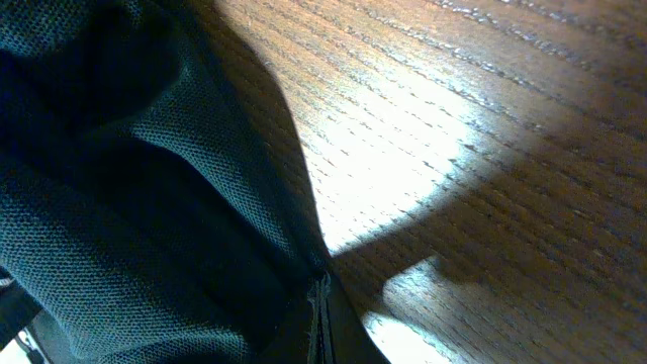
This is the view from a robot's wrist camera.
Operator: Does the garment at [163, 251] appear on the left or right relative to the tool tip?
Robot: left
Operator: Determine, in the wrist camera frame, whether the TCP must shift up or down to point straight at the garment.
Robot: up
